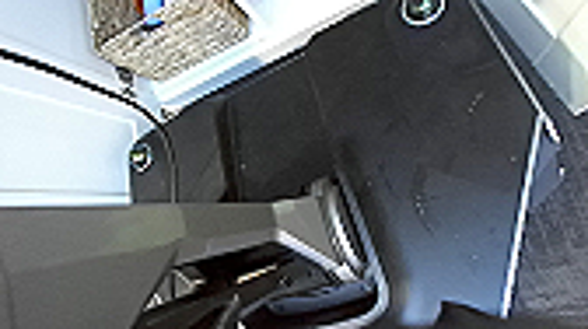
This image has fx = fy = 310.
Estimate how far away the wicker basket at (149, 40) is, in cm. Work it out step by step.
Physical size ≈ 32.4 cm
Edges: (96, 40), (239, 40)
Size in pixels = 239 - 96 = 143 px
Distance = focal length × physical size / size in pixels = 310 × 32.4 / 143 = 70.2 cm
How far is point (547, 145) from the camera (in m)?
0.334
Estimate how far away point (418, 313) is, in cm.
34.5
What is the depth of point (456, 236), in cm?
34.4
